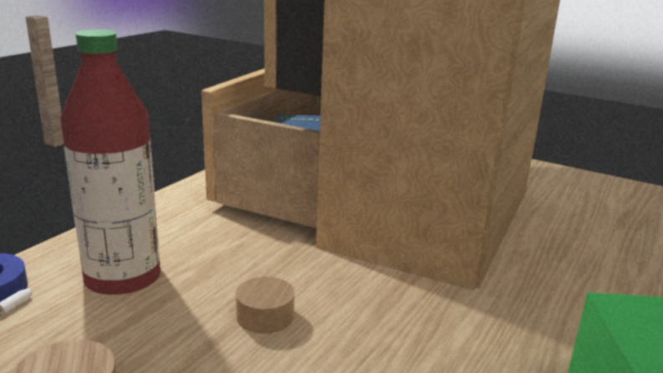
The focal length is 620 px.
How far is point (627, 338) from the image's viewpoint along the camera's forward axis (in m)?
0.375

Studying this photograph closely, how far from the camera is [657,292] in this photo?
58.5cm

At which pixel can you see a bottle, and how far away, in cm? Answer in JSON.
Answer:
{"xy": [110, 172], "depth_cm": 50.2}

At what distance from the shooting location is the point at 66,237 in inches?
25.08

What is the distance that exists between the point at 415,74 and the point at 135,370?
1.059ft

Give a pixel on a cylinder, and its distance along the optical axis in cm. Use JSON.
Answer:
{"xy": [265, 305], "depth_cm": 49.8}

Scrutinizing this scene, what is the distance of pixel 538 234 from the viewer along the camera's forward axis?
687mm

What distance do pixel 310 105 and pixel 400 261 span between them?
0.324 meters

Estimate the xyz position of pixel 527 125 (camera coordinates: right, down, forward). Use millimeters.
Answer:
(209, -64, 662)

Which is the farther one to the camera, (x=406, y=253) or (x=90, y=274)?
(x=406, y=253)

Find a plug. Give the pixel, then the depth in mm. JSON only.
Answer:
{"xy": [8, 304], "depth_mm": 512}

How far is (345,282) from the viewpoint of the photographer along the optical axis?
0.579 meters

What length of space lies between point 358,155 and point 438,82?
0.343ft

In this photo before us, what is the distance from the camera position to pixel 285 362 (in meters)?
0.471

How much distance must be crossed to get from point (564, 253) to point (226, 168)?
36.9 cm

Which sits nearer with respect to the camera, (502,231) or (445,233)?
(445,233)

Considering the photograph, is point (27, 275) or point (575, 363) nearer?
point (575, 363)

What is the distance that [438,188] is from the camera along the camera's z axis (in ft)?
1.823

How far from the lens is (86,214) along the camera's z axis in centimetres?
51.7

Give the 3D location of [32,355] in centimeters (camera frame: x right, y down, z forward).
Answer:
(-18.2, 10.3, 38.0)
